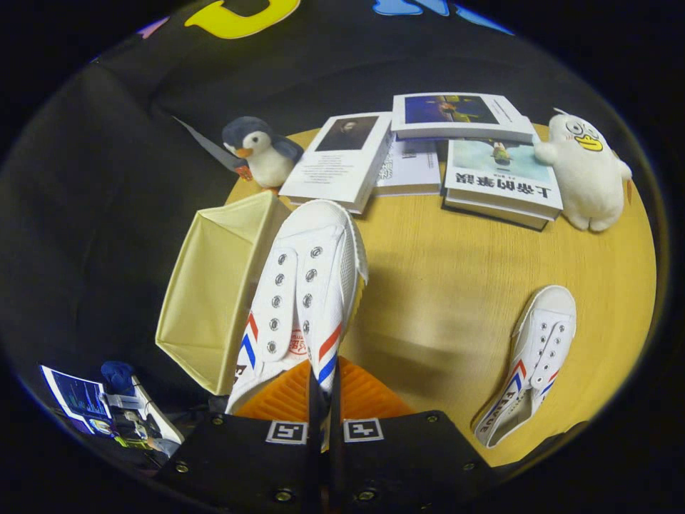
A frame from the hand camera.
Q: Tell me how far it is between the penguin plush at (261, 150) and the wooden table at (447, 285). In cm, please.
A: 42.2
Q: Give me the depth of the penguin plush at (261, 150). In cm, please.
A: 39.3
Q: How far off is the open cream fabric storage box at (211, 285) from whoever took this picture (cm)?
A: 37.5
